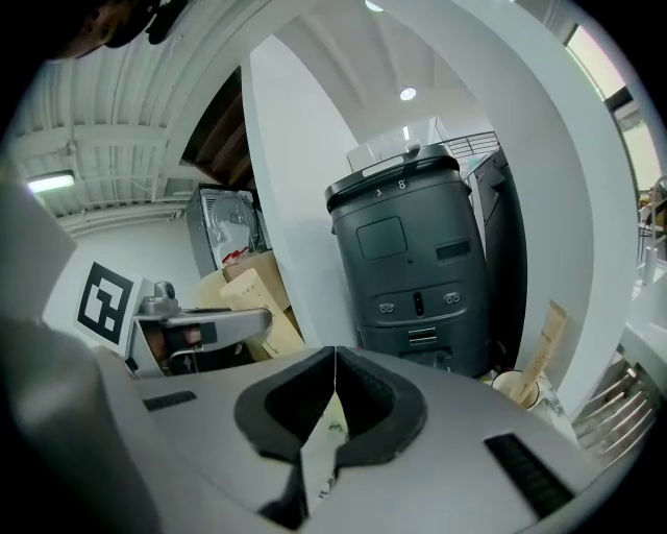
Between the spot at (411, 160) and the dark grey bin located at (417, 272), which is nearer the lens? The spot at (411, 160)
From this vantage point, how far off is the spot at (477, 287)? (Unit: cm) Around 42.0 centimeters
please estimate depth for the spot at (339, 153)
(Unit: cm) Around 140.1 centimeters
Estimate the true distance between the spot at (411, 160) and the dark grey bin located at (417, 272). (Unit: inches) Around 13.6 inches
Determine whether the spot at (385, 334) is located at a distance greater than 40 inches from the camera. No
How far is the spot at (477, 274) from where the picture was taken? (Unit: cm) Around 41.5 centimeters
